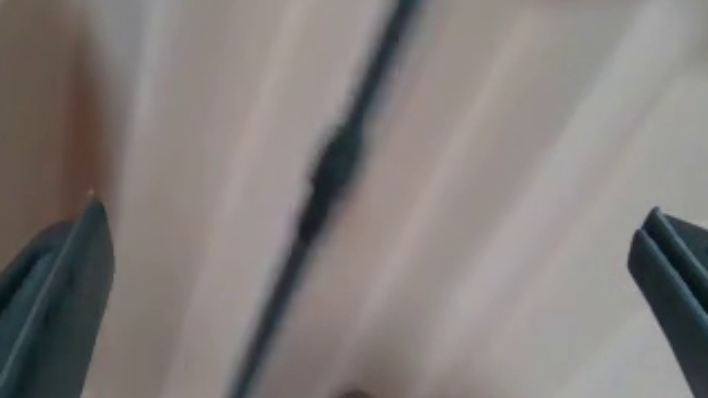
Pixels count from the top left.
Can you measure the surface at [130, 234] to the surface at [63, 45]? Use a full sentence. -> The Euclidean distance from the surface at [130, 234] to the surface at [63, 45] measures 0.236 m.
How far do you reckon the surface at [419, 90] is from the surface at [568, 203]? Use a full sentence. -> The surface at [419, 90] and the surface at [568, 203] are 0.217 m apart.
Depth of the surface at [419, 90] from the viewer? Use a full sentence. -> The camera is separated from the surface at [419, 90] by 0.679 m.
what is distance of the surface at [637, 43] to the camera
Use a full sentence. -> In this image, the depth of the surface at [637, 43] is roughly 0.665 m.
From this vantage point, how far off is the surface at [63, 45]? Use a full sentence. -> From the viewpoint of this photo, the surface at [63, 45] is 0.681 m away.
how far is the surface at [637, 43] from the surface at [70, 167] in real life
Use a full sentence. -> The 3D distance between the surface at [70, 167] and the surface at [637, 43] comes to 0.575 m.
